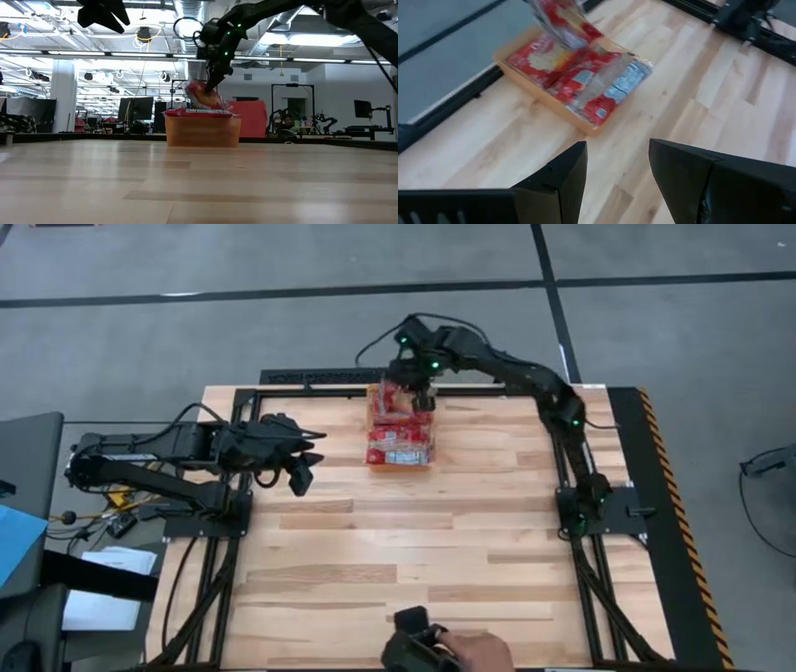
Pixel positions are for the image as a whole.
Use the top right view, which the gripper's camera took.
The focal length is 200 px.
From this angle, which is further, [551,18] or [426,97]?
[426,97]

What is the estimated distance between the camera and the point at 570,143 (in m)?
0.394

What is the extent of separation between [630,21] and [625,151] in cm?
41.2

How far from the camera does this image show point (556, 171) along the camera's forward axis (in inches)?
2.75

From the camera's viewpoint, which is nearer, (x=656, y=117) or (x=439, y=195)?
(x=439, y=195)

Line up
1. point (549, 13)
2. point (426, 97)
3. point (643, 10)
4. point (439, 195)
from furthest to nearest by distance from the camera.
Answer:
1. point (426, 97)
2. point (643, 10)
3. point (549, 13)
4. point (439, 195)

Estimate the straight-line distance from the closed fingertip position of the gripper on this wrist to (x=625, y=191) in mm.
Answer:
279

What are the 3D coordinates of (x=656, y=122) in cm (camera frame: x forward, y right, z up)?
(43.8, 12.6, -1.8)

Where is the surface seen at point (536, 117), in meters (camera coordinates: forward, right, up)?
(0.414, -0.127, -0.007)

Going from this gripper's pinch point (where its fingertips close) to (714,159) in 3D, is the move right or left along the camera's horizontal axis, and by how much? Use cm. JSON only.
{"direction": "right", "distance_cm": 2.7}

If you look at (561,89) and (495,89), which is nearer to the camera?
(561,89)

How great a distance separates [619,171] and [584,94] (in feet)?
0.512

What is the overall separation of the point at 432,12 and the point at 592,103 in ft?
6.355

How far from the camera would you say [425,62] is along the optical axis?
130.5cm

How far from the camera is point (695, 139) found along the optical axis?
42.7 cm

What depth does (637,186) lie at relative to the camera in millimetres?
365

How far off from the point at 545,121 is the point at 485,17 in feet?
5.449

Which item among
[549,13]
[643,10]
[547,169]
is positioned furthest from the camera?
[643,10]

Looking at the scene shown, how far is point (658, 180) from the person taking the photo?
3.56 inches

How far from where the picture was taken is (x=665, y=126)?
43.5 centimetres

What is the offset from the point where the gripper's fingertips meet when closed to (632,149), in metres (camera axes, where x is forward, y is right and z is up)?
(0.293, 0.058, -0.051)

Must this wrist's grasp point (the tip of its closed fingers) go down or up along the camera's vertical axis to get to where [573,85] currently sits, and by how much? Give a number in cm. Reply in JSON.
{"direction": "up", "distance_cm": 7.0}

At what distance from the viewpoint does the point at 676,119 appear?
17.58 inches

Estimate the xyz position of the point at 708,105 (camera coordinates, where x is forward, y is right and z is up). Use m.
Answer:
(0.475, 0.260, 0.022)

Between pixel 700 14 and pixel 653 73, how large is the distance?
0.322 metres

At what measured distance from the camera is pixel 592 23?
1.879 feet

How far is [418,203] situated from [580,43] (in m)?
0.412
